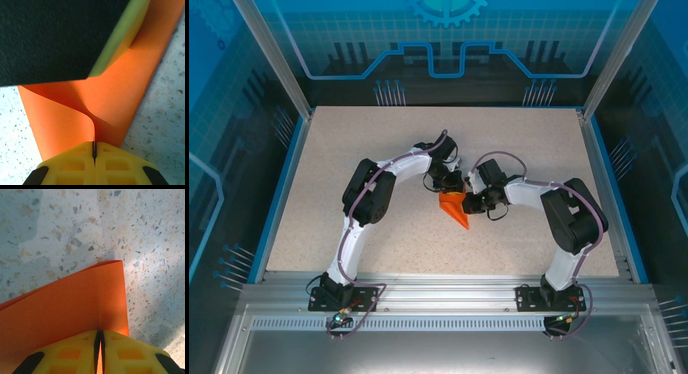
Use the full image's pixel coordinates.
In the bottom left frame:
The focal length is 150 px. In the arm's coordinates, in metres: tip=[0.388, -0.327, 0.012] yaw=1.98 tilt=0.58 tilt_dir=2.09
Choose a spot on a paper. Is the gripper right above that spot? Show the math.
Paper: at (66, 308)
Going straight down, the gripper lands at: (98, 335)
Gap right in the picture ~ -0.018 m
Gap up in the picture ~ 0.029 m
Picture right, in the arm's axes = (cos(yaw), sin(yaw)) = (cos(1.98), sin(1.98)) = (-0.398, 0.917)
Picture up, in the arm's axes = (-sin(yaw), cos(yaw)) = (-0.917, -0.398)
Move = gap right * picture right + gap up * picture up = -0.018 * (-0.398, 0.917) + 0.029 * (-0.917, -0.398) = (-0.019, -0.028) m
New position = tip + move = (0.388, -0.327) + (-0.019, -0.028) = (0.369, -0.355) m
Length of the move = sqrt((-0.019)**2 + (-0.028)**2) = 0.034 m
Lined up (within 0.02 m)? 0.034 >= 0.02, so no
